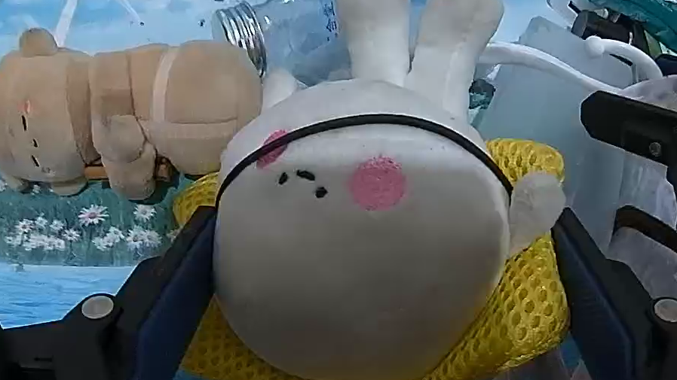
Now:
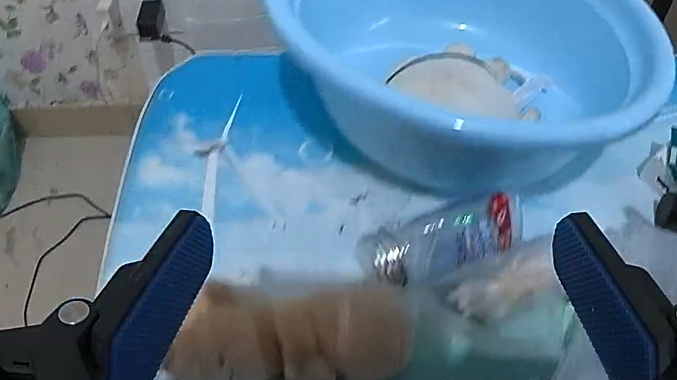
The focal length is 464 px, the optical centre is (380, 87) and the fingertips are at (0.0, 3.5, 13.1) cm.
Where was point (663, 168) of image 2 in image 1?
out of view
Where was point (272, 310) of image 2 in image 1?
[89, 55]
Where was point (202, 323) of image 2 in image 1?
[10, 73]
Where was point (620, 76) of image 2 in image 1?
out of view
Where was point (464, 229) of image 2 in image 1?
out of view
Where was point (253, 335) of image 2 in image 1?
[61, 80]
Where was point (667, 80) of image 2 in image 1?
out of view
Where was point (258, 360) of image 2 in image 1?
[63, 113]
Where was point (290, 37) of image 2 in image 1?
out of view
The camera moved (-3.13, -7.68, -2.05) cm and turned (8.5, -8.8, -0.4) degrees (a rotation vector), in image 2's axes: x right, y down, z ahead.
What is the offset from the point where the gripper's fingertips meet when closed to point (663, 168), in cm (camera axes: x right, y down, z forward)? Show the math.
Match in image 1: out of view, so can't triangulate
Depth ≈ 27.1 cm
Right of the camera ≈ 19.3 cm
Down from the camera ≈ 5.5 cm
From the fingertips = (right, down, depth) - fingertips = (19.3, 5.5, 27.1) - (0.0, 3.5, 13.1) = (19.3, 2.0, 14.0) cm
Between the fingers? no
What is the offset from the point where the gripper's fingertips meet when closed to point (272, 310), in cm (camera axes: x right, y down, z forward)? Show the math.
Match in image 1: (89, 55)
Lens distortion: too large to triangulate
Depth ≈ 16.3 cm
Right of the camera ≈ -4.2 cm
Down from the camera ≈ 8.7 cm
From the fingertips = (right, down, depth) - fingertips = (-4.2, 8.7, 16.3) - (0.0, 3.5, 13.1) = (-4.2, 5.2, 3.2) cm
Between the fingers? no
